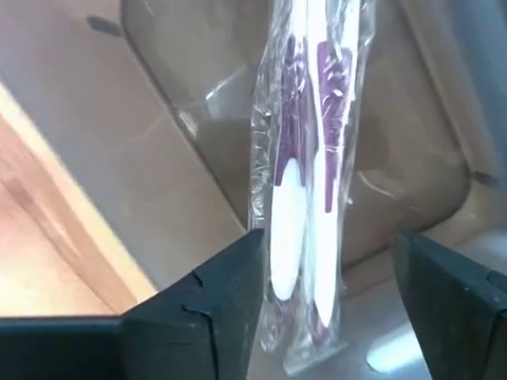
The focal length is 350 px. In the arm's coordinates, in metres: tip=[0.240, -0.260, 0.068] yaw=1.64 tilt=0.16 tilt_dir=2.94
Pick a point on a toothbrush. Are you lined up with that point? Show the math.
Toothbrush: at (288, 200)
Where the gripper would land: (329, 221)
Offset right in the image: about -0.016 m
Offset up in the image: about 0.006 m
Image right, in the arm's axes = (cos(yaw), sin(yaw)) = (cos(1.64), sin(1.64)) = (-0.069, 0.998)
Image up, in the arm's axes = (-sin(yaw), cos(yaw)) = (-0.998, -0.069)
Move = offset right * image right + offset up * image up = -0.016 * (-0.069, 0.998) + 0.006 * (-0.998, -0.069) = (-0.005, -0.016) m
Goal = tip + move = (0.240, -0.260) + (-0.005, -0.016) = (0.235, -0.276) m
Length of the move = sqrt((-0.005)^2 + (-0.016)^2) = 0.017 m
Lined up (within 0.02 m)? 0.017 < 0.02, so yes
